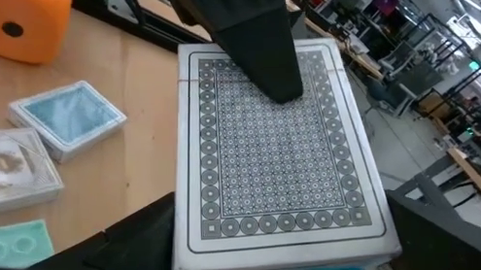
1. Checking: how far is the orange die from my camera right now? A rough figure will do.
29cm.
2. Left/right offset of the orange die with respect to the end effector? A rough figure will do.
23cm left.
